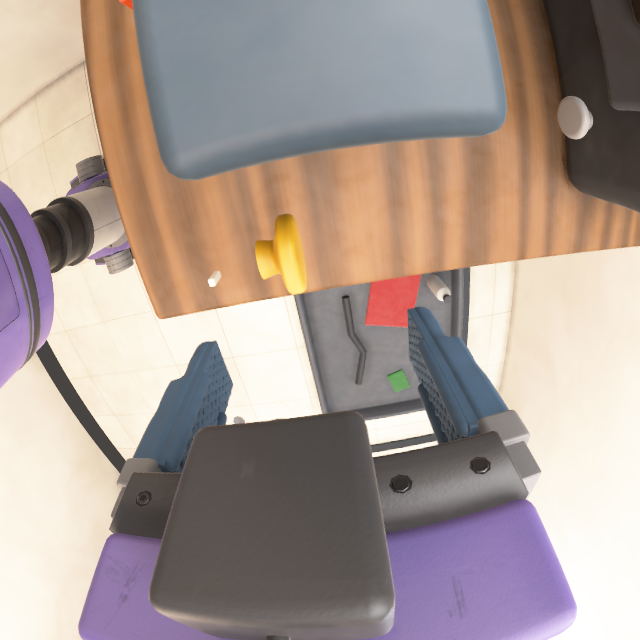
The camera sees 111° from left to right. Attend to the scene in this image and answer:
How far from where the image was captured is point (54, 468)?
1.382 metres

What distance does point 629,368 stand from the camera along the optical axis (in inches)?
24.79

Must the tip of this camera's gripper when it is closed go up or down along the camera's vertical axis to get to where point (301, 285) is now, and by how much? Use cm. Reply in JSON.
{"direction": "up", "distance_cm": 3.5}

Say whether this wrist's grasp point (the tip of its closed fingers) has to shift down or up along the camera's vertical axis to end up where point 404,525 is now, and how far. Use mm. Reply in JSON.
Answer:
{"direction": "down", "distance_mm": 25}

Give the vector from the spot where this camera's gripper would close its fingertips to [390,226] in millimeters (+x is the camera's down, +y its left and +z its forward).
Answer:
(-106, -72, 154)

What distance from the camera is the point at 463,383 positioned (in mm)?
97

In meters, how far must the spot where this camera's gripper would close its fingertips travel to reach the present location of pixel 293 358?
1.322

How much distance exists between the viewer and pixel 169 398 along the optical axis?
0.116m

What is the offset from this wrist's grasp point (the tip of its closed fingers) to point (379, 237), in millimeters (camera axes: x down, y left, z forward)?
(-96, -61, 159)

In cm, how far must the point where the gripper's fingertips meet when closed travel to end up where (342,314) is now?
119.1

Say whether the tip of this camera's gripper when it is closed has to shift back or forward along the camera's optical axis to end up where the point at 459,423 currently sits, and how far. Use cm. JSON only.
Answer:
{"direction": "back", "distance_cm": 7.2}

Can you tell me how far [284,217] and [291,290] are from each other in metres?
0.045

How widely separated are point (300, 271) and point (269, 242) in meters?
0.030

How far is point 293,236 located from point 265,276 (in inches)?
1.37

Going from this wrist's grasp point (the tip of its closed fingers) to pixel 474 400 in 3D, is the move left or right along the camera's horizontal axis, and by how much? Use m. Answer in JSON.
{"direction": "right", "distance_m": 0.049}

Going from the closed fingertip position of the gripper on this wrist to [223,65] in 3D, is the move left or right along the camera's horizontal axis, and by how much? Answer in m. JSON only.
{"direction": "left", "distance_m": 0.023}

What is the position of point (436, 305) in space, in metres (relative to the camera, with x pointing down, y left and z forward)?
(-0.061, -0.487, 1.329)

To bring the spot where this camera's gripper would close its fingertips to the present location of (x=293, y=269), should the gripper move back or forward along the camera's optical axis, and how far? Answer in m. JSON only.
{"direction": "forward", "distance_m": 0.030}

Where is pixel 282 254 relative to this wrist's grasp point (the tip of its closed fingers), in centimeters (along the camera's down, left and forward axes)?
(-5.1, 1.9, 2.7)

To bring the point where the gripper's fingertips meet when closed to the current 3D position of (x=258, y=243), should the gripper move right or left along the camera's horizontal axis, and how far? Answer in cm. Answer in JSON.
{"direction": "left", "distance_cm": 3.6}
